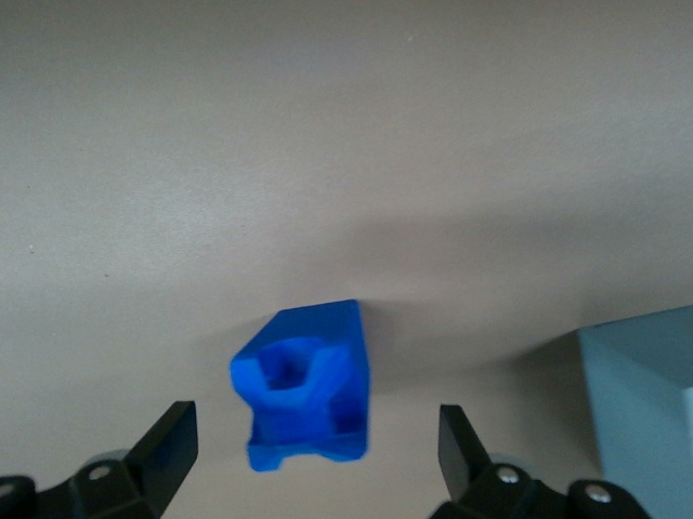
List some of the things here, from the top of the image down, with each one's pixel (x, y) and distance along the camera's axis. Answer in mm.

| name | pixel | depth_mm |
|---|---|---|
| blue plastic block | [639, 370] | 178 |
| blue plastic block | [303, 377] | 152 |

